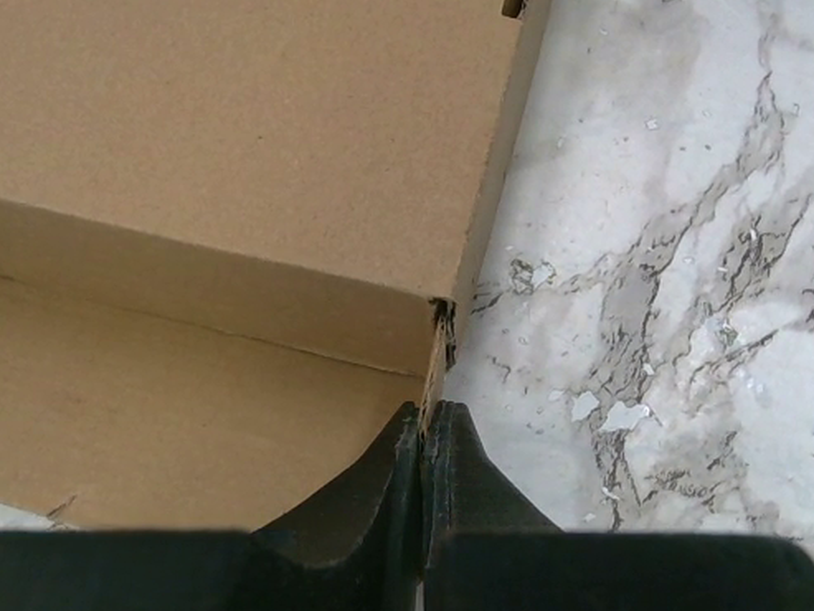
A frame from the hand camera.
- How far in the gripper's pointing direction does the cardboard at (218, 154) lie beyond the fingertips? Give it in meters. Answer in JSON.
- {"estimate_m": 0.024}
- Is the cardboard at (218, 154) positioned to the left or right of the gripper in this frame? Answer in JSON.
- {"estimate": "left"}
